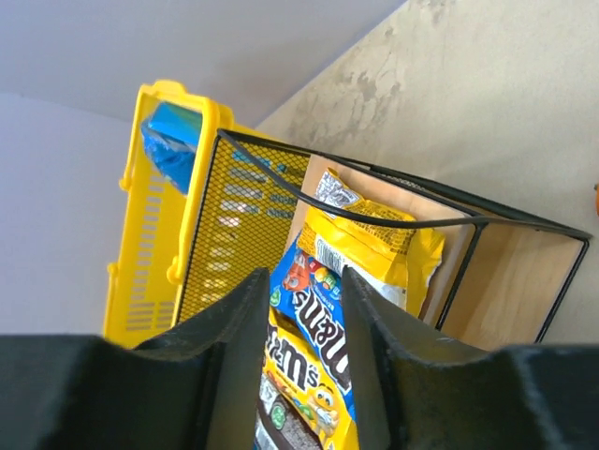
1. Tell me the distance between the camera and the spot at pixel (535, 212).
The spot at pixel (535, 212) sits about 31.4 cm away.
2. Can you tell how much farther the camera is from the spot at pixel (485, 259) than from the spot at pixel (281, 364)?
5.5 cm behind.
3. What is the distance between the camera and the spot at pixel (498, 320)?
31.9 cm.
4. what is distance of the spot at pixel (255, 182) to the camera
Roughly 34.2 cm.
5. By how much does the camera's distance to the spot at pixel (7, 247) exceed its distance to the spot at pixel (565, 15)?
The spot at pixel (7, 247) is 26.6 cm farther back.
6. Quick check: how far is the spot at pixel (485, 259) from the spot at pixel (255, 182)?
Somewhere around 22.2 cm.
